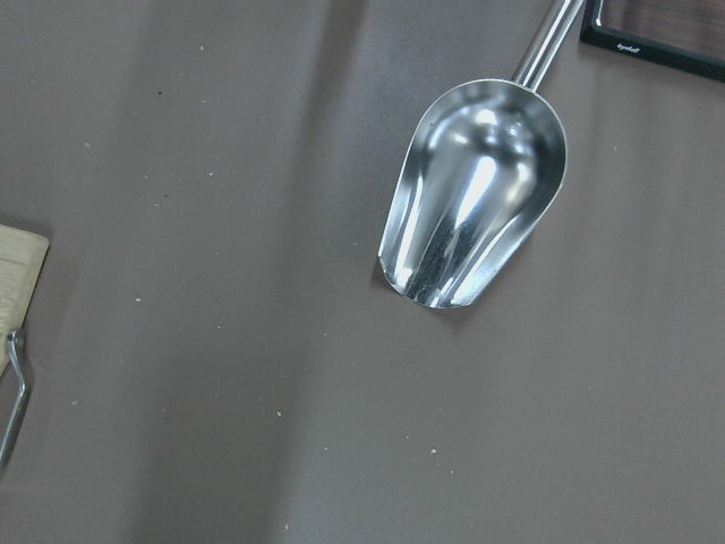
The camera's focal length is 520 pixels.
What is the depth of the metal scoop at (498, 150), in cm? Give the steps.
Physical size ≈ 9.6 cm
Edge pixels: (418, 125), (563, 171)
Size in the image = sqrt((563 - 418)^2 + (171 - 125)^2) = 152 px
Depth = focal length * physical size / size in the image = 520 * 9.6 / 152 = 32.8 cm
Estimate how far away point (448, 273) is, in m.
0.335
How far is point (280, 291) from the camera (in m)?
0.346
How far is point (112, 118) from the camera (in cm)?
35.7
